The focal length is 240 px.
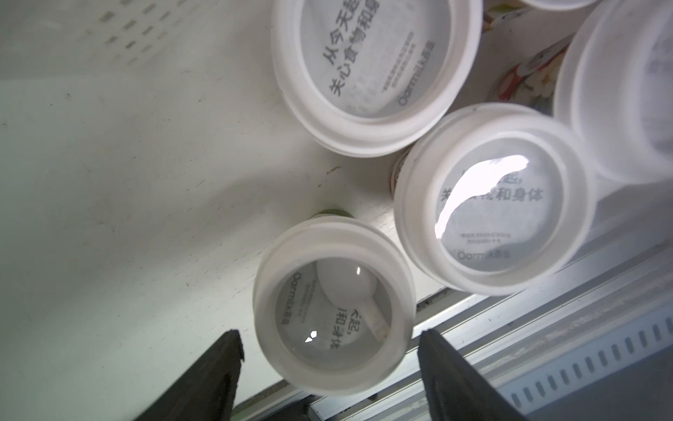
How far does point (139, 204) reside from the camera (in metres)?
0.162

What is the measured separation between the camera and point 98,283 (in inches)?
6.93

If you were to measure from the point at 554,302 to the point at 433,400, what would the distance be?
17.5 centimetres

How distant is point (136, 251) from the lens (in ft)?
0.559

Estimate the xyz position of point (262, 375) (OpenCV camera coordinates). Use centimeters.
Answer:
(-5.8, 13.2, 19.7)

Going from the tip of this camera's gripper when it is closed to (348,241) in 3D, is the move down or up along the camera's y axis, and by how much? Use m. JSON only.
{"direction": "up", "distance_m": 0.038}

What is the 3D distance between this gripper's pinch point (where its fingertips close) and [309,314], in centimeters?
1.4

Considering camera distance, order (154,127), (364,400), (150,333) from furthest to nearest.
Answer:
(364,400) > (150,333) > (154,127)

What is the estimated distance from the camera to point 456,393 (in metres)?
0.069

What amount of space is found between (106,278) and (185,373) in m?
0.161

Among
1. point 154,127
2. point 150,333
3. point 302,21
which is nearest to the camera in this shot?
point 302,21

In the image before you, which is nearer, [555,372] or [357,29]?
[357,29]

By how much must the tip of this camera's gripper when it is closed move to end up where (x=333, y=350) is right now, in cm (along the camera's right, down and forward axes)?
(0.1, 1.0, 1.1)

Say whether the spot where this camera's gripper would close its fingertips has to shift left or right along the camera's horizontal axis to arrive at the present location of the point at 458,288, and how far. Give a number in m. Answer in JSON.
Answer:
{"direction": "right", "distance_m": 0.050}

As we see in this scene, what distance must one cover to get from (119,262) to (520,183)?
9.77 inches

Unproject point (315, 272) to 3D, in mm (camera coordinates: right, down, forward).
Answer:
(-7, 26, 100)

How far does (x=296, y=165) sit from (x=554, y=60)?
0.447ft

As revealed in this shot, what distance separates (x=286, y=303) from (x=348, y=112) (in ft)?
0.252

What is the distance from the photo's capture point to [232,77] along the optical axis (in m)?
0.144

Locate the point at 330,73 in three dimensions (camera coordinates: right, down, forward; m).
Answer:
(-0.001, -0.046, 0.087)

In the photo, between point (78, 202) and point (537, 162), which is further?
point (78, 202)

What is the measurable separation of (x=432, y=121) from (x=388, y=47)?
3.0 cm

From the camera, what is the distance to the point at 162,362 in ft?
0.633

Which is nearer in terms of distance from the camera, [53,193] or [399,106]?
[399,106]

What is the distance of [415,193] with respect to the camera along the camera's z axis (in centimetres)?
8.8

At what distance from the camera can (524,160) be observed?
9.0 centimetres

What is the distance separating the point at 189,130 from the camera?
15.1 centimetres
